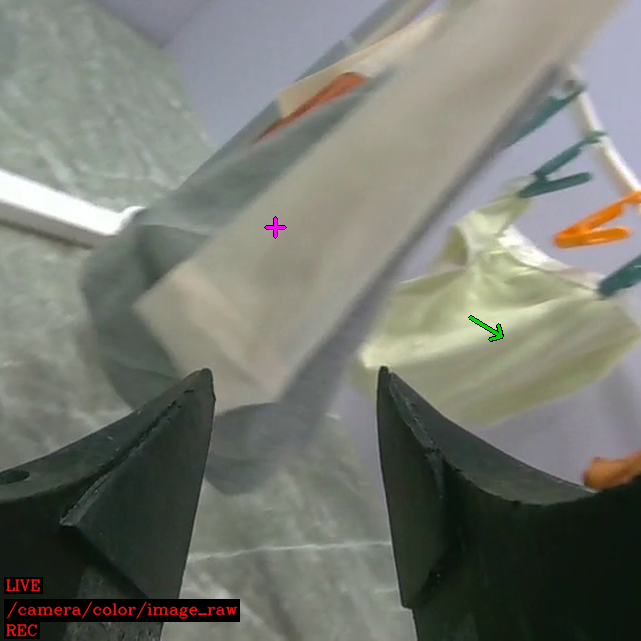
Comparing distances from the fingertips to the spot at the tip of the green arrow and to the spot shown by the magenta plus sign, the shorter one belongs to the spot shown by the magenta plus sign.
